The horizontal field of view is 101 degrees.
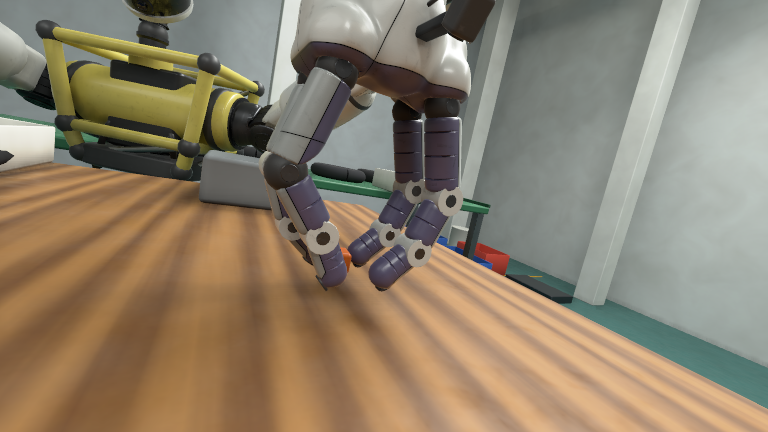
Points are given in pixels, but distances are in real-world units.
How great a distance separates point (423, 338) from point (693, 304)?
4192 mm

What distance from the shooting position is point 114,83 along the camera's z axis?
90.4 centimetres

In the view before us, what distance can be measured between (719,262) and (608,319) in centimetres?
112.7

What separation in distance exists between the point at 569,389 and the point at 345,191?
5.333 feet

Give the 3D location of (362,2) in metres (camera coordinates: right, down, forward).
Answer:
(-0.015, -0.150, 0.227)

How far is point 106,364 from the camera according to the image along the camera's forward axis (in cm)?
16.8

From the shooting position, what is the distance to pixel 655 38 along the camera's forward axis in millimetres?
3163

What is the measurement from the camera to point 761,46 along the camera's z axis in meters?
2.910

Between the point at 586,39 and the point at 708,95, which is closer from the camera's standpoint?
the point at 708,95

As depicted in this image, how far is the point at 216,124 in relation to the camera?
0.905 metres

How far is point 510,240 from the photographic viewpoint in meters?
5.109

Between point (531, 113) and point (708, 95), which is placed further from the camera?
point (531, 113)

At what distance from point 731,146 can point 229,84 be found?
13.897 ft

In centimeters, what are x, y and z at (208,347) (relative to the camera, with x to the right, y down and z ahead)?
(-10.7, 8.0, 19.7)

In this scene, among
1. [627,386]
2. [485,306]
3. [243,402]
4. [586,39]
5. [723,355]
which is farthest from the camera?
[586,39]

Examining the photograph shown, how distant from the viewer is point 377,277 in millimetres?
276

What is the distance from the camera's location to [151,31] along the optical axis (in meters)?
0.883

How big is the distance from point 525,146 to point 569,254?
180.5cm

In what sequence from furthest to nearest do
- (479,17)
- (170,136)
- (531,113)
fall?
(531,113)
(170,136)
(479,17)

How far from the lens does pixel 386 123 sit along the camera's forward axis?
17.119ft

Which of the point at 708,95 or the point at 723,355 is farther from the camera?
the point at 708,95

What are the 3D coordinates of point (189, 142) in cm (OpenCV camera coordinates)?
(-53.0, -20.0, 87.7)

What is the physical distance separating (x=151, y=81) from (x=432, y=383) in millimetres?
1095
